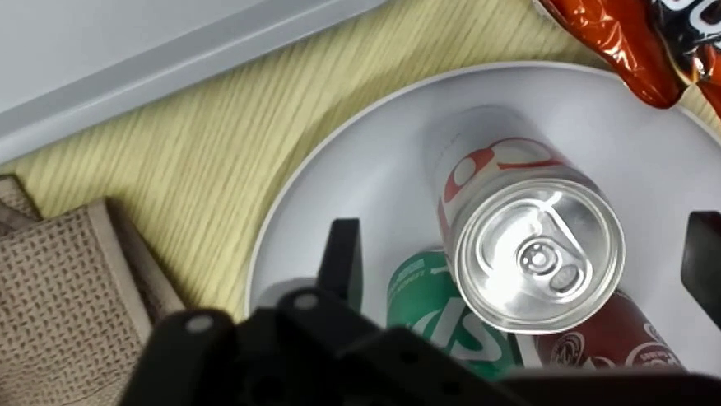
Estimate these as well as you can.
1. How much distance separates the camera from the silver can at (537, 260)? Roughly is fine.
Close to 19 cm.
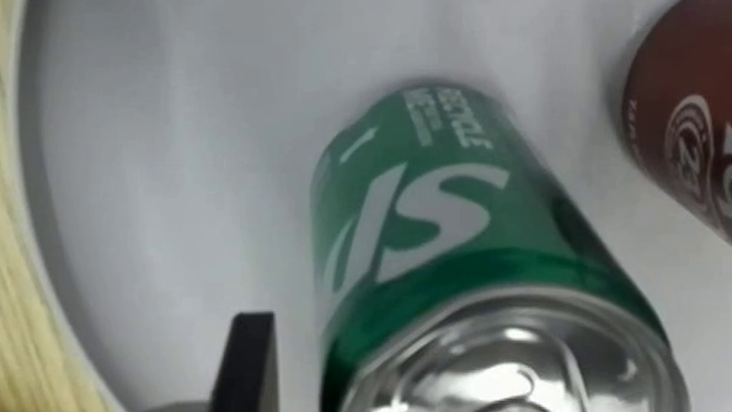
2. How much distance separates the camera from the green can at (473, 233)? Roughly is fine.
Close to 14 cm.
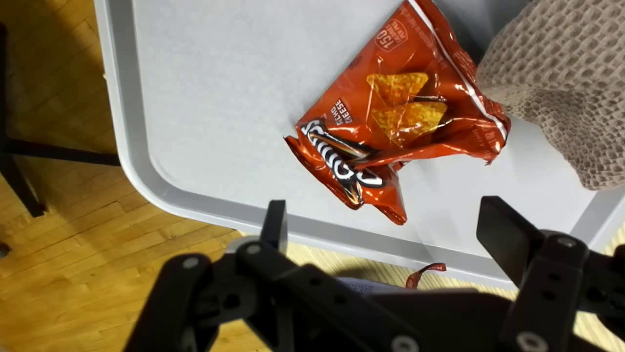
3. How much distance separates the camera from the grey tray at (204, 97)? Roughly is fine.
Close to 29 cm.
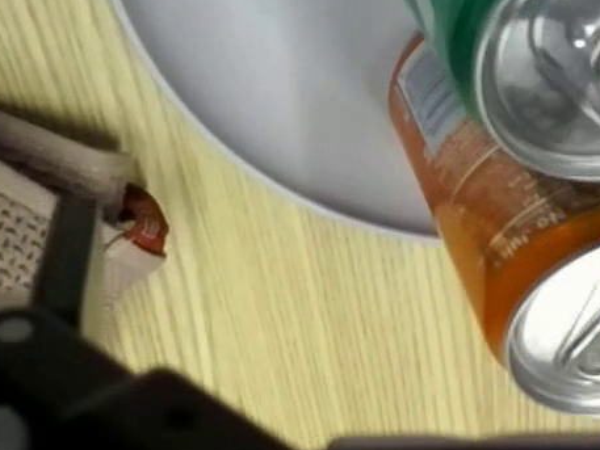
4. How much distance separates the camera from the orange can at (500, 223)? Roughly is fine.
Close to 22 cm.
